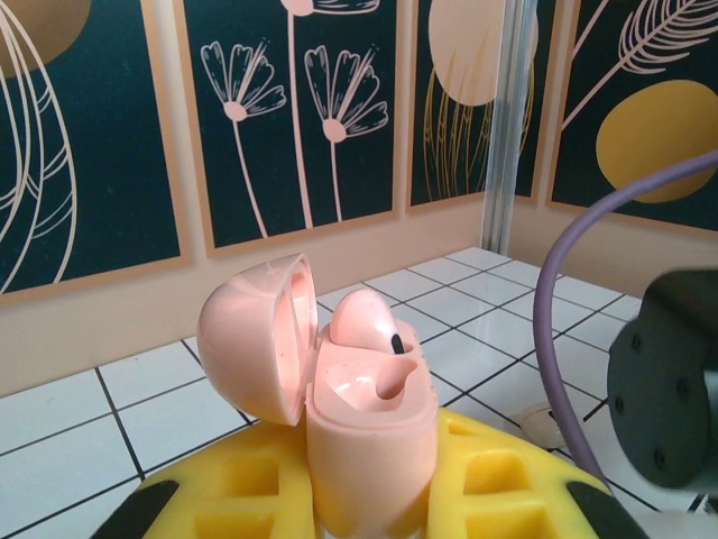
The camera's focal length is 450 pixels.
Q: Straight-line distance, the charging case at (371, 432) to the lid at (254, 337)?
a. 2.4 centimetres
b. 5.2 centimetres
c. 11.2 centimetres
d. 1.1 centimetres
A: a
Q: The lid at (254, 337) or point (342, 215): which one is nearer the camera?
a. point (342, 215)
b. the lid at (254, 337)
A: b
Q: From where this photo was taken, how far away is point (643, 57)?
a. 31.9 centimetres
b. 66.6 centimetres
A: b
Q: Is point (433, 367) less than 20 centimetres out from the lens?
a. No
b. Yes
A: a
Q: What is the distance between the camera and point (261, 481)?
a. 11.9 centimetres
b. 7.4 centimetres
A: b
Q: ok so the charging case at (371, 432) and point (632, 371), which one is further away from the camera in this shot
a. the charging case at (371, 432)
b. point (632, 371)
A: b
